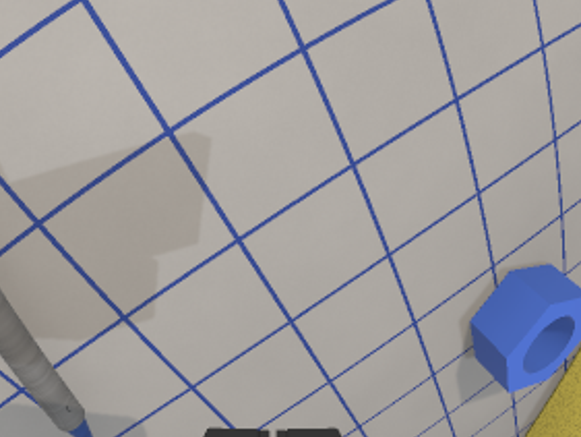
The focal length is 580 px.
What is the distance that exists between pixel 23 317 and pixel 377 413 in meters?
0.126

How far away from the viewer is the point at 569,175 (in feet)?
0.573

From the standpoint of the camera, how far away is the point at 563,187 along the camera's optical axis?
0.176 m

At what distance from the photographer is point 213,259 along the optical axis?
0.132m

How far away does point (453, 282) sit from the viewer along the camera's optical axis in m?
0.174

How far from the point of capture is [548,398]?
253 mm

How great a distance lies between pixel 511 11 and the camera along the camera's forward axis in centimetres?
13.4

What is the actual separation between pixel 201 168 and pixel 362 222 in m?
0.047

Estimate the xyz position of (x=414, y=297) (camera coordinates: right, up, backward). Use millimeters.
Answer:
(37, -23, -170)

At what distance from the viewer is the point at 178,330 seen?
13.8 cm

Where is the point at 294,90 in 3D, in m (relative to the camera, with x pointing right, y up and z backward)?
(0.001, 0.027, -0.121)

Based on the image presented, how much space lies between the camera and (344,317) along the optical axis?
161mm

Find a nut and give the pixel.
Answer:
(522,319)
